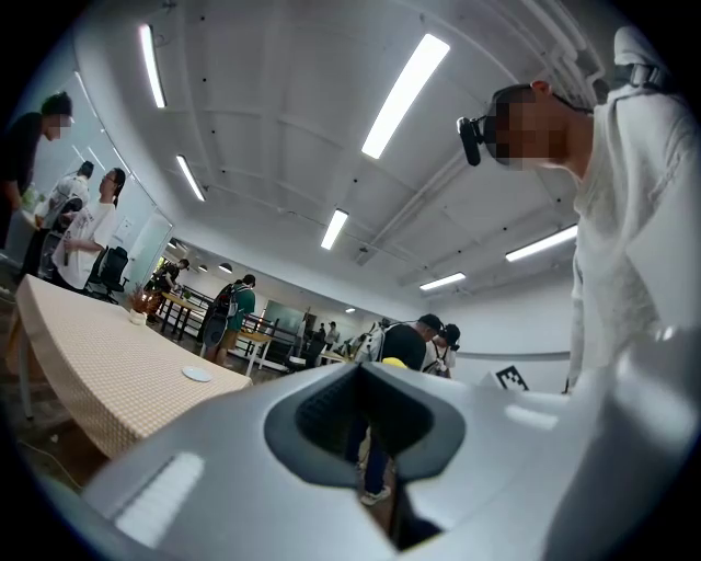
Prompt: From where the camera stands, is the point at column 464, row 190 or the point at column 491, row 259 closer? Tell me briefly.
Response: It's the point at column 464, row 190.

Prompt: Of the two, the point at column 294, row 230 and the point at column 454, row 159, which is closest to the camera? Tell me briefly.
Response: The point at column 454, row 159 is closer to the camera.

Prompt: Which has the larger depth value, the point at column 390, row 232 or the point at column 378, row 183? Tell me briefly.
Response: My answer is the point at column 390, row 232.

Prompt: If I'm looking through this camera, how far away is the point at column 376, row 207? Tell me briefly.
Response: Estimated at 3.1 m.

